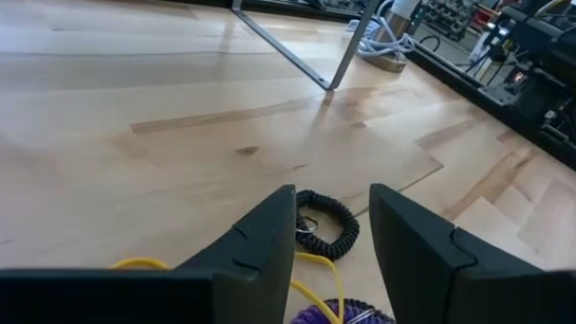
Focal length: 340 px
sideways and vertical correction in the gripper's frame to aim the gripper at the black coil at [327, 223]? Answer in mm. right 4 and down 74
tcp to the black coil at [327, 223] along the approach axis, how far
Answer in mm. 95
